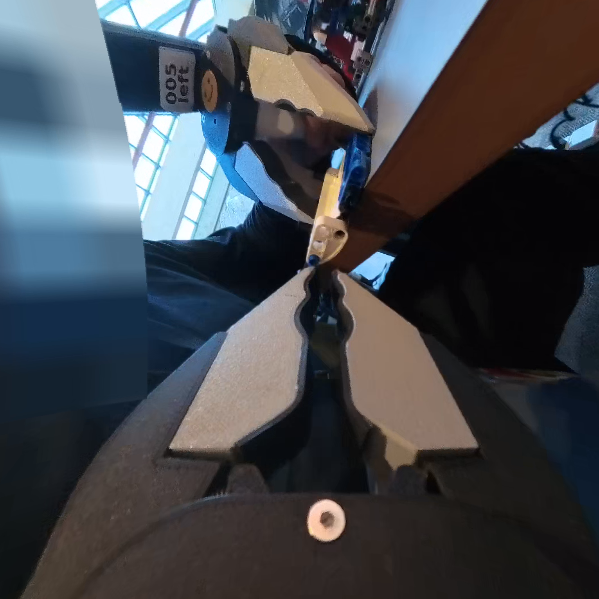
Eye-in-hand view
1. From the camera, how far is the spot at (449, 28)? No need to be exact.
8 centimetres
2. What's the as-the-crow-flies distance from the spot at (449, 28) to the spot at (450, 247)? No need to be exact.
30 centimetres
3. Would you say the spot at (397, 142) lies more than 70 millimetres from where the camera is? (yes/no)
yes
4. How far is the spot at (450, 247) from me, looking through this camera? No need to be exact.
35 centimetres
